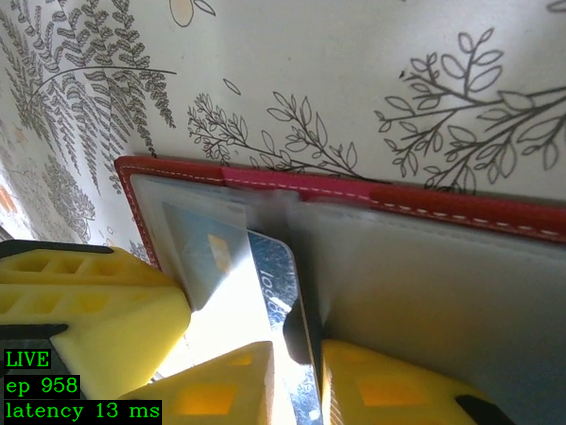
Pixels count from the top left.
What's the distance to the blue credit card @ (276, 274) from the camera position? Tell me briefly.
Looks like 89 mm.
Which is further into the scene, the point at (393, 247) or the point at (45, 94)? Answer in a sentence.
The point at (45, 94) is farther.
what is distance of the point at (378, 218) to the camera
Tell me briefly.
Somewhere near 68 mm.
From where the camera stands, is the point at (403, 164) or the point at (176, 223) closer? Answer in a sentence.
The point at (403, 164) is closer to the camera.
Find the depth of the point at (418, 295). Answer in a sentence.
I'd say 68 mm.
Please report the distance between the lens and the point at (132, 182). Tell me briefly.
Around 130 mm.
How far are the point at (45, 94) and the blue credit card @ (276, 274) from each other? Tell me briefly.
About 144 mm apart.
